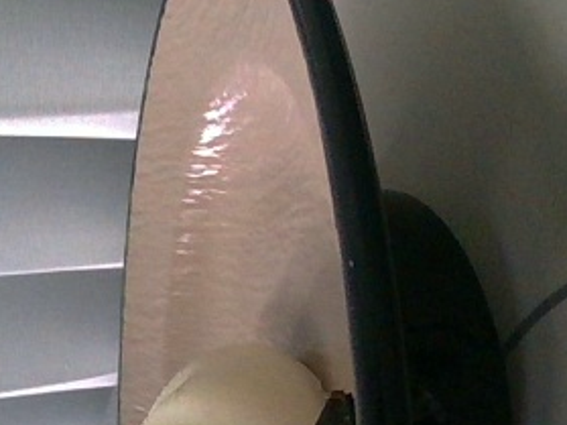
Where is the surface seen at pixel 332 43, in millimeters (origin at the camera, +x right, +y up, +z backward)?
(5, 19, -90)

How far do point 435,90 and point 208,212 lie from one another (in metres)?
0.076

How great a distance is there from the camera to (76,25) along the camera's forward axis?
0.321 metres

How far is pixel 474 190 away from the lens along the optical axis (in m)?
0.164

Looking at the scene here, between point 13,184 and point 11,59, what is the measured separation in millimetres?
103

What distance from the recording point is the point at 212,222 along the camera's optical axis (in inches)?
8.75

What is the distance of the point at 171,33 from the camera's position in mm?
206

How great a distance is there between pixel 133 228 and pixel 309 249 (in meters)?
0.098

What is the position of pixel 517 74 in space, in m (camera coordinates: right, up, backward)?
(0.044, 0.026, -0.151)

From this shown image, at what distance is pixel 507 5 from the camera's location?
154 millimetres

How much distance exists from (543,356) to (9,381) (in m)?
0.460

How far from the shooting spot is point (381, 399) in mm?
76

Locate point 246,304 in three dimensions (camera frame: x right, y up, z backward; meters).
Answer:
(-0.010, -0.024, -0.212)

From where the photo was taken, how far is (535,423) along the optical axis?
146 mm

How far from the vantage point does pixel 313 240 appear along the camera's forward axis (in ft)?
0.572

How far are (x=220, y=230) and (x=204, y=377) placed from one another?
0.059 meters

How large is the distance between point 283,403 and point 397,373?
87mm

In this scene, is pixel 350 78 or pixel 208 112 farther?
pixel 208 112

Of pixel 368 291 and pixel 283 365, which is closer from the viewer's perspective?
pixel 368 291

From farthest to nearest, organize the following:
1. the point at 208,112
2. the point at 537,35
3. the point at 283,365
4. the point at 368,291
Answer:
1. the point at 208,112
2. the point at 283,365
3. the point at 537,35
4. the point at 368,291

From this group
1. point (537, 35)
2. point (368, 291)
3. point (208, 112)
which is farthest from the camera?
point (208, 112)

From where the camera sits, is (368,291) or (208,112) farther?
(208,112)

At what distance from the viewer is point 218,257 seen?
22.2cm
